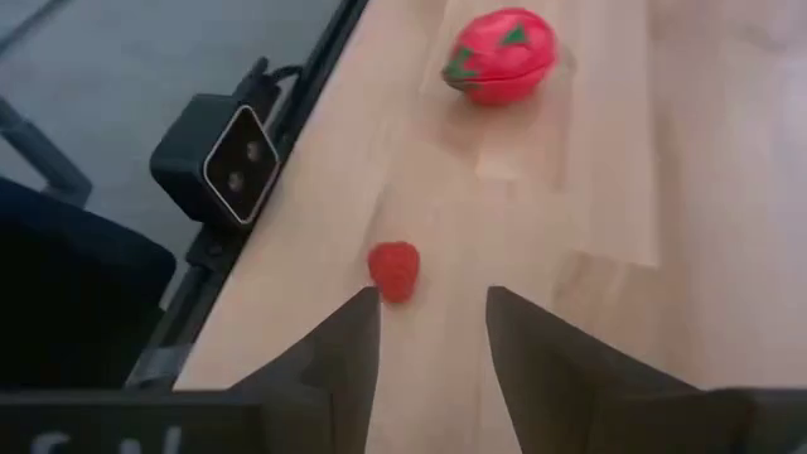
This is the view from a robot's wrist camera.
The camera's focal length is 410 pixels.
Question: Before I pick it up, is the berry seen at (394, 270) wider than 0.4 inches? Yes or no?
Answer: Yes

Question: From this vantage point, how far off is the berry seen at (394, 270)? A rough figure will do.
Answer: 18 centimetres

